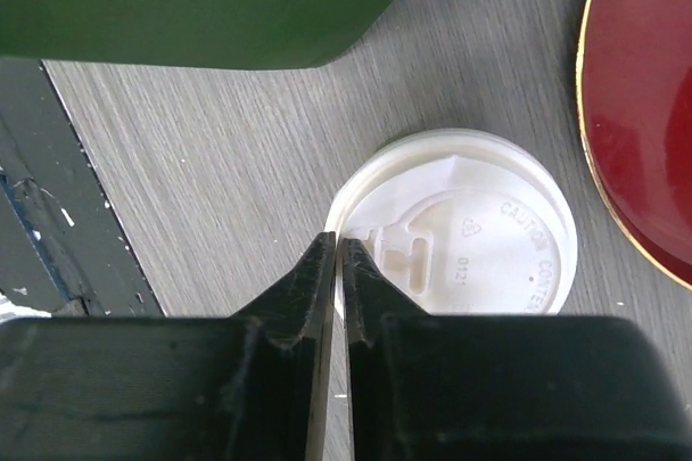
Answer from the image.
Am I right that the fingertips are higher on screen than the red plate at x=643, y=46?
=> Nope.
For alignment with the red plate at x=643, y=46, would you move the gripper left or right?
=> My answer: right.
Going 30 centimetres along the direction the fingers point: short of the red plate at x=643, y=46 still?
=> Nope
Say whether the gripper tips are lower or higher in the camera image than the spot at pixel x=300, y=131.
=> In the camera image, the gripper tips appear lower than the spot at pixel x=300, y=131.
